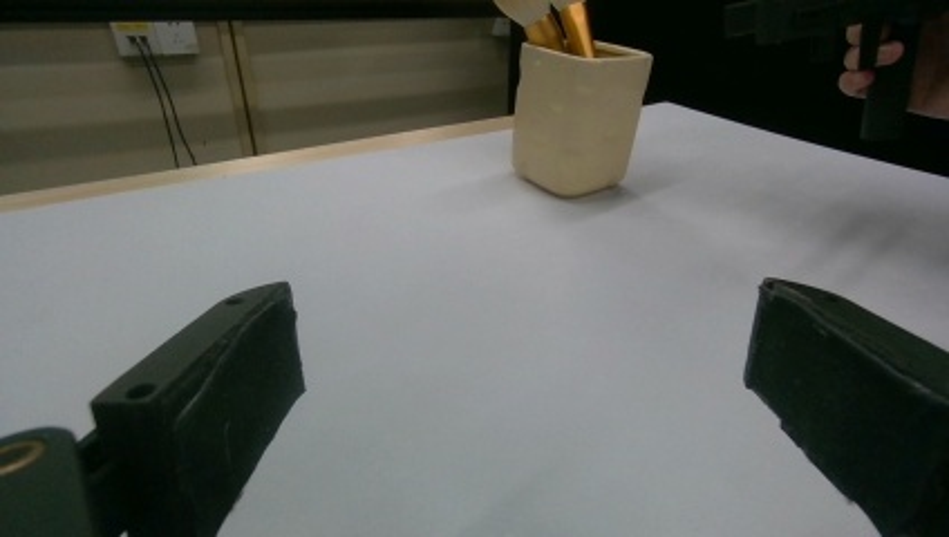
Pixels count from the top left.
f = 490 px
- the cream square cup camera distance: 352 mm
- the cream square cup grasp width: 96 mm
